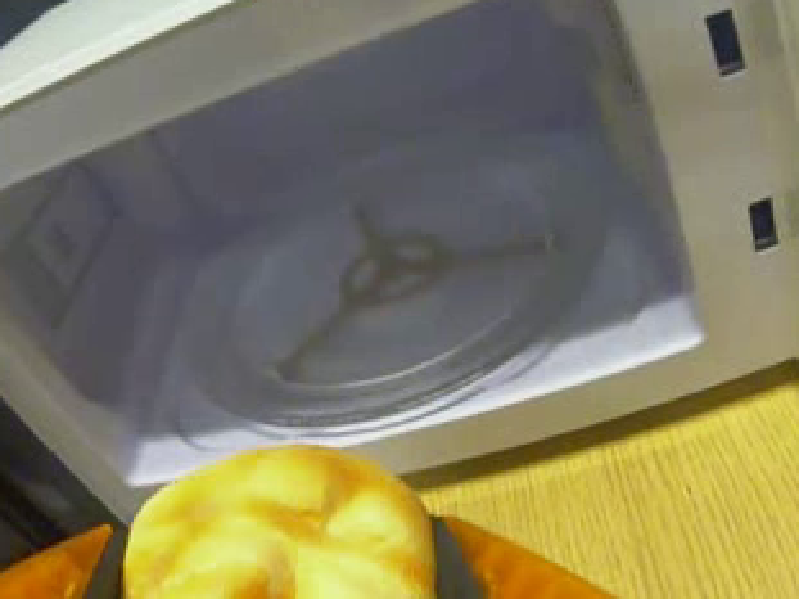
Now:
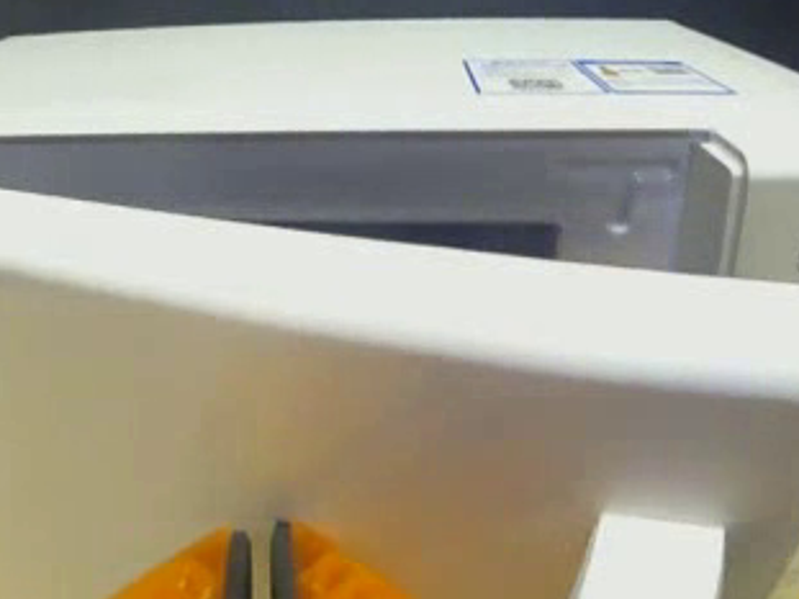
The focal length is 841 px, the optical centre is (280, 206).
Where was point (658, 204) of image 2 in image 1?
out of view
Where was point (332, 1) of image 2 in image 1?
out of view
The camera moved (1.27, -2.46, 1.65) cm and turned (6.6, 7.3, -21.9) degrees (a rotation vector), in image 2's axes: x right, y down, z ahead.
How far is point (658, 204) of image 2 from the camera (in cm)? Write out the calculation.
Same point in image 1: out of view, so can't triangulate
Depth ≈ 19.2 cm
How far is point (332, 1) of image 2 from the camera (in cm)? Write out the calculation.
Same point in image 1: out of view, so can't triangulate
Depth ≈ 54.5 cm
